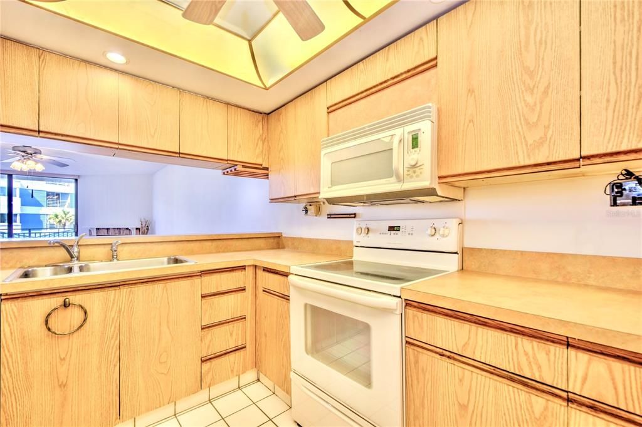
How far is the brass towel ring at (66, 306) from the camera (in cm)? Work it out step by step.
Edge pixels: (49, 332), (83, 305)
Actual size ≈ 21.1 cm
Size in the image = √((83 − 49)² + (332 − 305)²) = 43 px
Focal length ≈ 260 px
Depth = focal length × actual size ÷ size in the image = 260 × 21.1 ÷ 43 = 127.6 cm
